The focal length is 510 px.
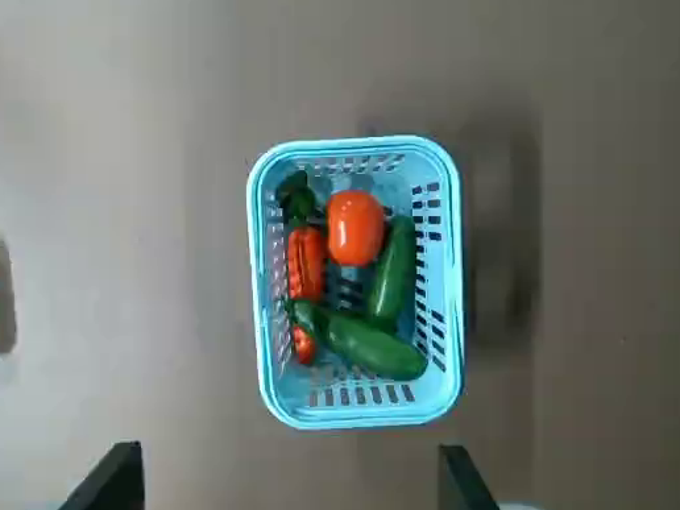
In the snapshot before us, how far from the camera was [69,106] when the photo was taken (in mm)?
604

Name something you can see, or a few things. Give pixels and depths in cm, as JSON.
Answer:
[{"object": "light-blue shopping basket", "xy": [270, 394], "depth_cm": 47.8}, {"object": "tomato", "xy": [356, 226], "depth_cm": 55.0}]

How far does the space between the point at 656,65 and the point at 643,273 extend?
0.251 m

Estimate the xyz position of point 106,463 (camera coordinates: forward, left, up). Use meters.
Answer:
(0.120, 0.057, -0.051)

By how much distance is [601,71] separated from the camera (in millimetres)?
625

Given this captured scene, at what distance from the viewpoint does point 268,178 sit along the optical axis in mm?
492

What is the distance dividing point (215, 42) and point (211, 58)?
0.019m

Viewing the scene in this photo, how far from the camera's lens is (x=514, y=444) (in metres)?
0.658

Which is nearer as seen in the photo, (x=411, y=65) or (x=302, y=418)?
(x=302, y=418)

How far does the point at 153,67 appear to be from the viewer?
60.4 centimetres

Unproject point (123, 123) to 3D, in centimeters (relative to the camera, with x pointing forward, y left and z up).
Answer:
(60.8, 26.1, 15.9)

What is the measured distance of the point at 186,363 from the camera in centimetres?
63.3

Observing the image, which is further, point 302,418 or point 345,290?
point 345,290

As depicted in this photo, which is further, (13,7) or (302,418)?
(13,7)

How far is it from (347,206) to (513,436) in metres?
0.374

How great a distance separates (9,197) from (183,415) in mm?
346

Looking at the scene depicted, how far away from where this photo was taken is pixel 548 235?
63.9cm

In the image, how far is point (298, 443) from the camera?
0.647 meters
